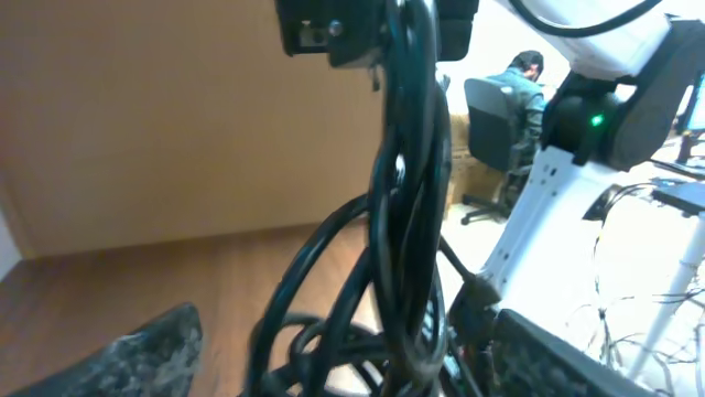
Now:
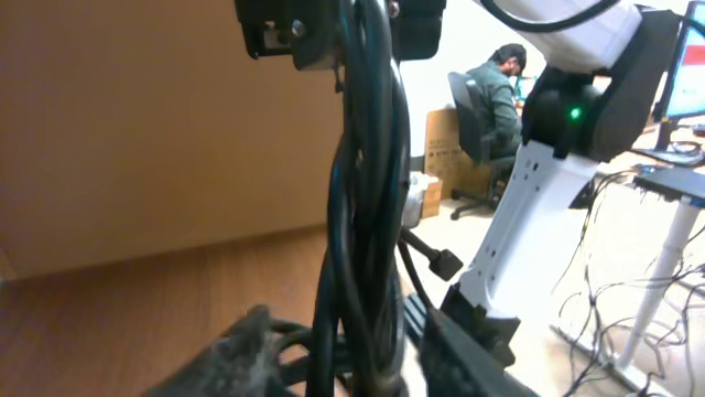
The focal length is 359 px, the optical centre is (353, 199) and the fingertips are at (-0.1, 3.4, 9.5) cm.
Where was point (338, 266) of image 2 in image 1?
[375, 250]
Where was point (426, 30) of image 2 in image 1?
[457, 32]
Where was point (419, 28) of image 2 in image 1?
[450, 30]
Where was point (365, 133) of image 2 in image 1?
[408, 128]
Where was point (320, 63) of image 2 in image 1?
[357, 62]
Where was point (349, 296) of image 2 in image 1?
[384, 281]
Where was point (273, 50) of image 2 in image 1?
[308, 48]
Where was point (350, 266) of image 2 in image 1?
[388, 250]
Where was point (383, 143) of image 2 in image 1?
[426, 139]
